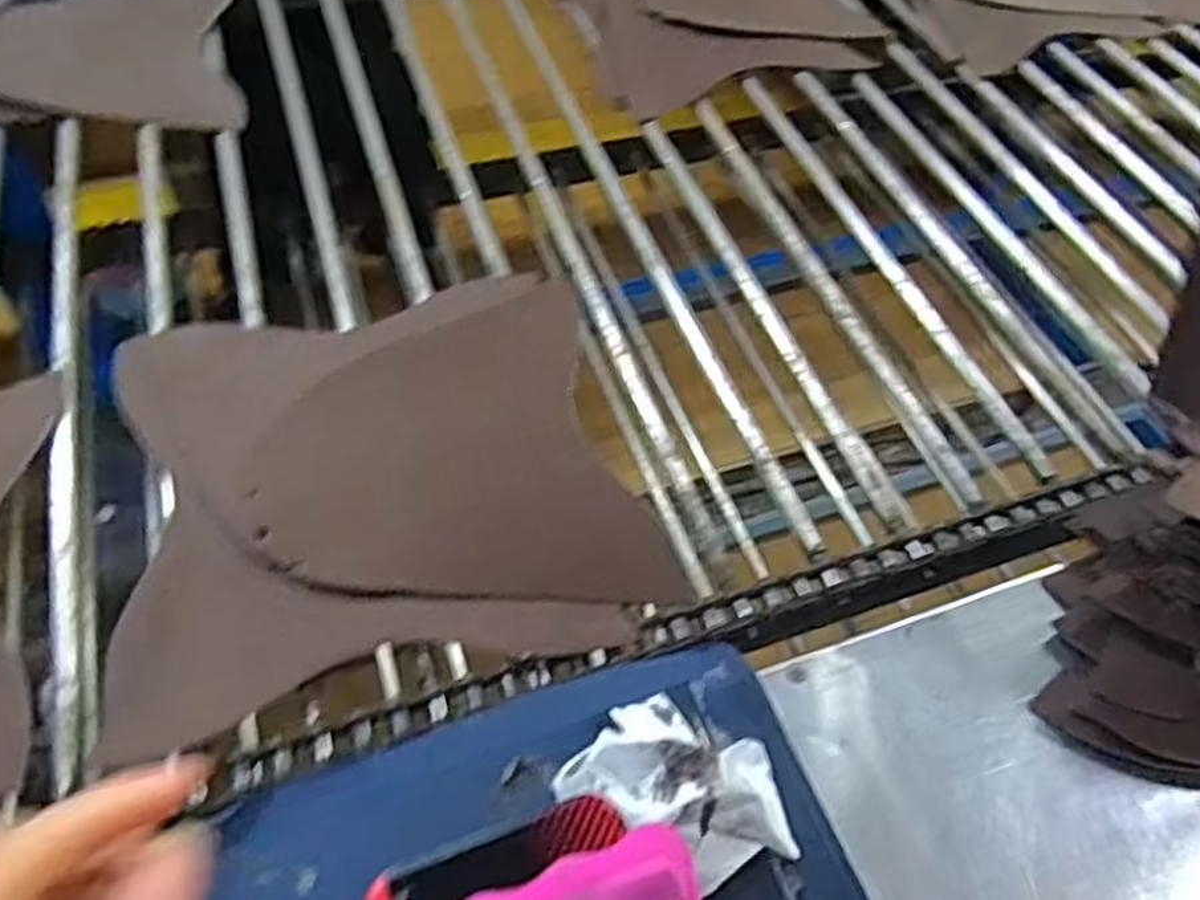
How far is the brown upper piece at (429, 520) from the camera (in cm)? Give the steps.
Opposite edges: (101, 730), (689, 583)
Real size ≈ 36.0 cm
Size in pixels = √((689 − 101)² + (730 − 583)²) = 606 px
Focal length ≈ 940 px
Depth = focal length × real size ÷ size in pixels = 940 × 36.0 ÷ 606 = 55.8 cm
